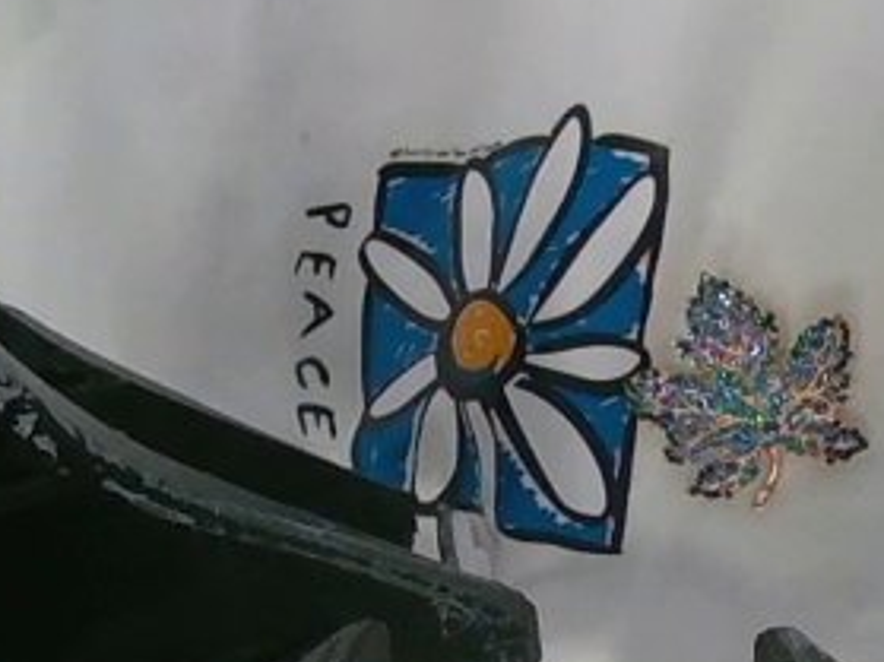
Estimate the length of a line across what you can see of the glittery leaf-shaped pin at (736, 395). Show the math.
True size ≈ 3.7 cm
Opposite edges: (663, 371), (864, 438)
Size in pixels = √((864 − 663)² + (438 − 371)²) = 212 px
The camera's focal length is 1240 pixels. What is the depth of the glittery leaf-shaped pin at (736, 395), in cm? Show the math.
Depth = focal length × true size / size in pixels = 1240 × 3.7 / 212 = 21.6 cm
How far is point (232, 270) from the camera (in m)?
0.261
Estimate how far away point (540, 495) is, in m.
0.230
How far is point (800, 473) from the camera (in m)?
0.215
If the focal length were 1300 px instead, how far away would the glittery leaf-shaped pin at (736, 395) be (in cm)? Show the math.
Depth = focal length × true size / size in pixels = 1300 × 3.7 / 212 = 22.7 cm
